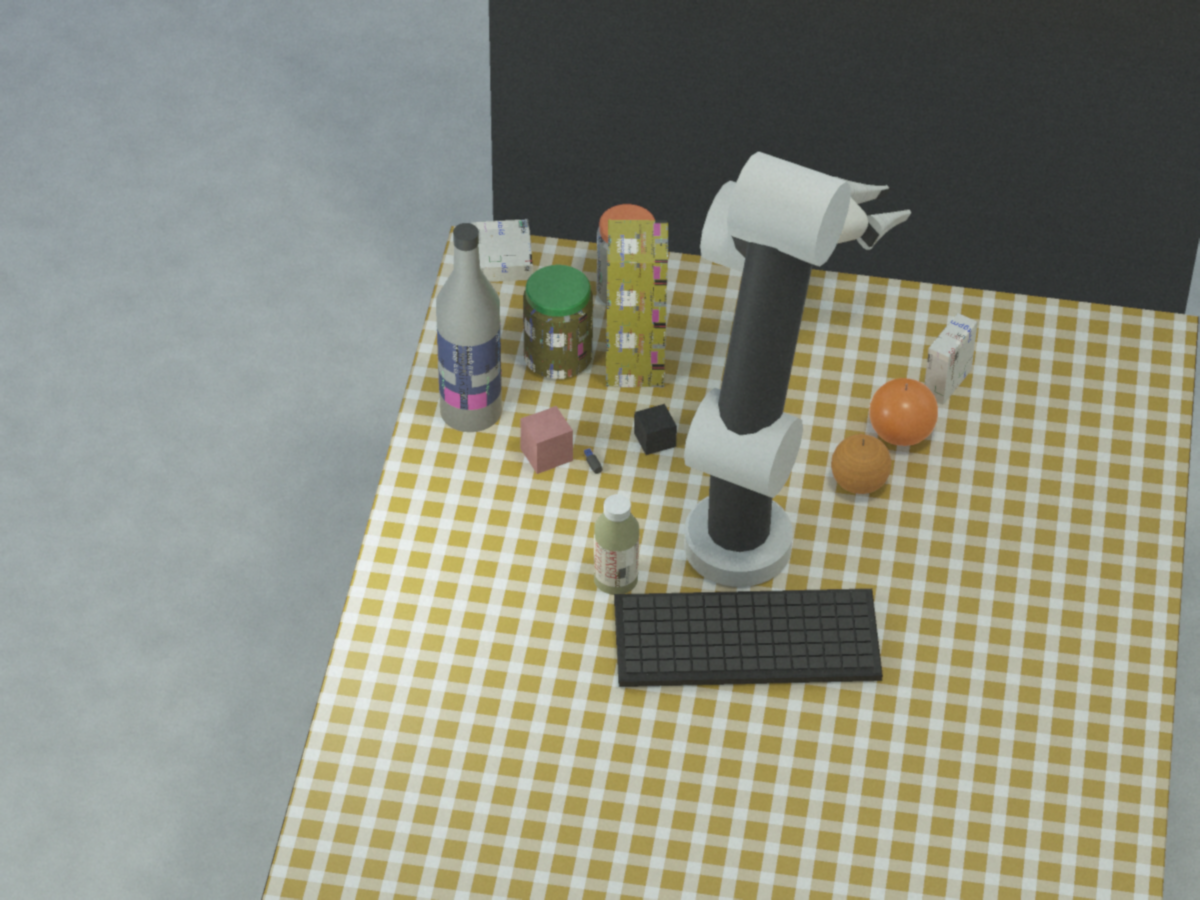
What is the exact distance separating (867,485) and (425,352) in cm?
59.0

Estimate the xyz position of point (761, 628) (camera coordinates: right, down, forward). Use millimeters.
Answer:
(186, 205, 3866)

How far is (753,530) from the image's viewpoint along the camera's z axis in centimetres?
389.6

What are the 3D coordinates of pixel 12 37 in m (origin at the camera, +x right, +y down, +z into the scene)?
(-0.974, -0.684, 5.578)

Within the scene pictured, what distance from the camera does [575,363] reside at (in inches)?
162.81

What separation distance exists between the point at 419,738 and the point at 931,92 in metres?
1.237

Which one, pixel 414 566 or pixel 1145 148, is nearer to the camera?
pixel 414 566

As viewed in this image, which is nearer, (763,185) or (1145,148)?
(763,185)

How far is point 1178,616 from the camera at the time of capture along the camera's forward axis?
3.905m

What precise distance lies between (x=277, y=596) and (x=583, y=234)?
671 millimetres

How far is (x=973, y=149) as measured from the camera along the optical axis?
14.856ft

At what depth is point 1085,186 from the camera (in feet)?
14.907

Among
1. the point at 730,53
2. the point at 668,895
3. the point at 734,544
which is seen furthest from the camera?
the point at 730,53

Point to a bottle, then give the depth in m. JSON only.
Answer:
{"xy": [616, 547], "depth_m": 3.857}

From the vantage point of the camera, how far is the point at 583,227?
187.17 inches

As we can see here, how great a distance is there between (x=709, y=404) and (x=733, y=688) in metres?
0.325

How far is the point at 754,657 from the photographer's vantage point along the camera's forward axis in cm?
384.0

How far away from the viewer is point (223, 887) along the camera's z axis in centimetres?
442.7
